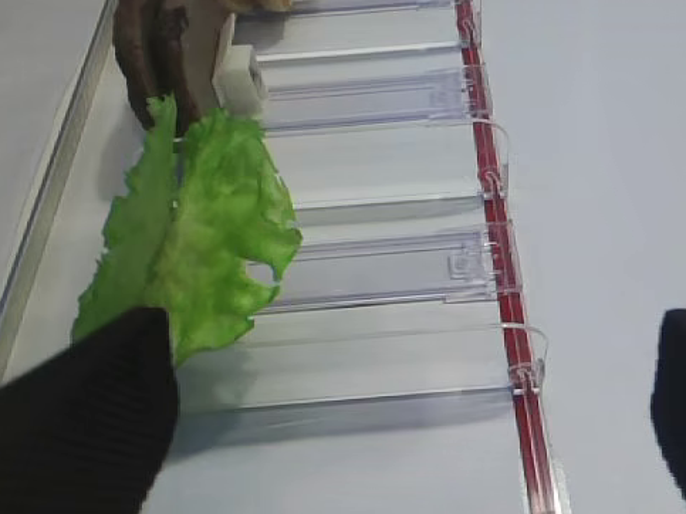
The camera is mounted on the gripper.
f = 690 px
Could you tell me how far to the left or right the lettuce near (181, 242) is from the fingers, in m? It's 0.092 m left.
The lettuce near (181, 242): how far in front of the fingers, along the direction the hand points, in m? 0.144 m or so.
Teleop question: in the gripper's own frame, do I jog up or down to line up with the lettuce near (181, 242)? The gripper should go down.
